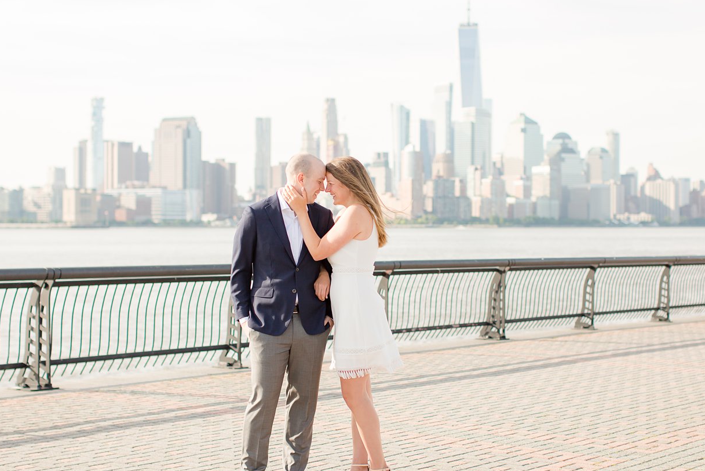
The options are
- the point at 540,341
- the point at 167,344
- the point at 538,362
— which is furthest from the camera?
the point at 167,344

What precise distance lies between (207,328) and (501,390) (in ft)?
62.3

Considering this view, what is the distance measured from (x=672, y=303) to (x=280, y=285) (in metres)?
32.4

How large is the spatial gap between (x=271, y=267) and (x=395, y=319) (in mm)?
17887

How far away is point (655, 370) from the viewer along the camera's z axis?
1084 centimetres

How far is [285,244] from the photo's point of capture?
525 centimetres

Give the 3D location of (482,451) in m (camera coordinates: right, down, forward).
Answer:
(0.87, 1.44, 6.61)

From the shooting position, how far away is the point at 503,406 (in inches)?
329

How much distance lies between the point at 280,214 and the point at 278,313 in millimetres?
535

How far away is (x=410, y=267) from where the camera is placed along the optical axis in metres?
12.0

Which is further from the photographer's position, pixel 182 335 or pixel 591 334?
pixel 182 335

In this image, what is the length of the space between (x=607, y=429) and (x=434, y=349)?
4.94 meters

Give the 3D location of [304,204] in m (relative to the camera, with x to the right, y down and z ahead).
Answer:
(-0.25, -0.16, 5.18)

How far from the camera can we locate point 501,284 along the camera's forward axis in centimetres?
1369

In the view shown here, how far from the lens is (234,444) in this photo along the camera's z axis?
6.73 meters

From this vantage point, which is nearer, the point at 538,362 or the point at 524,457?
the point at 524,457

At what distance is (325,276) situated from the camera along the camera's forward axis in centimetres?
533

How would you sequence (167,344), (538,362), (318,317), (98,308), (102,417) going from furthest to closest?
(98,308) → (167,344) → (538,362) → (102,417) → (318,317)

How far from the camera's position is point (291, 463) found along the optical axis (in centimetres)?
534

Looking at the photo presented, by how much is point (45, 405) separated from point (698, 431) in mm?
5182

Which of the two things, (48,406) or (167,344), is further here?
(167,344)

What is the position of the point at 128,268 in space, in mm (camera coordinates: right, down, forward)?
(-2123, 314, 9371)

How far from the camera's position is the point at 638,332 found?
14.8 metres
